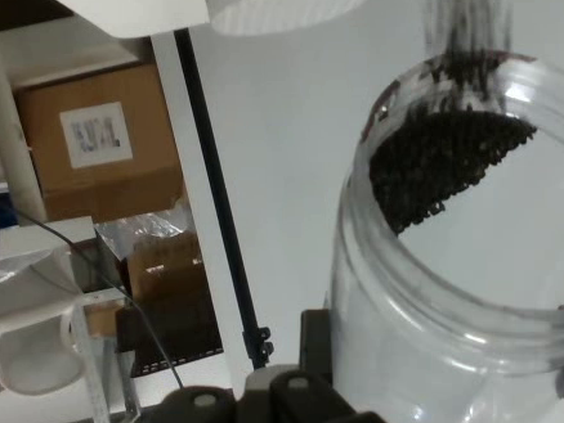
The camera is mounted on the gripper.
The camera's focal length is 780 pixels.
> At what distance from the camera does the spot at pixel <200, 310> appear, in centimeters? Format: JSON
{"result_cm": 166.4}
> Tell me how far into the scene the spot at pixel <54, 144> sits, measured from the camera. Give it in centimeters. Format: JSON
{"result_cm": 132.1}
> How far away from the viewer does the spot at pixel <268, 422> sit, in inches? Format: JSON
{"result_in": 5.5}
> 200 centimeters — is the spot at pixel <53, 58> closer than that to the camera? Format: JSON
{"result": true}
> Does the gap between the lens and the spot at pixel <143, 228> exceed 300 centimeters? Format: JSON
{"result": false}
